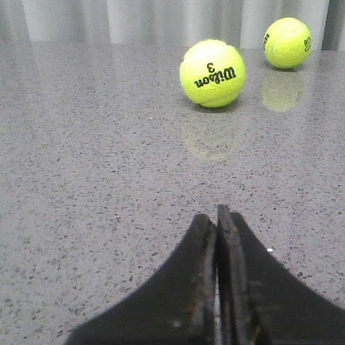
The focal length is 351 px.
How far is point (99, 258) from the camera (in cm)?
18.9
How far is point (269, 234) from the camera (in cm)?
20.7
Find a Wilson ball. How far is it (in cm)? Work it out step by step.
Position in the image: (213, 72)
Endpoints: (213, 39), (213, 107)
Size in the image = 107 - 39 = 68 px
Actual size ~ 6.7 cm
Depth = focal length * actual size / size in the image = 351 * 6.7 / 68 = 34.6 cm
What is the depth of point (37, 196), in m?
0.236
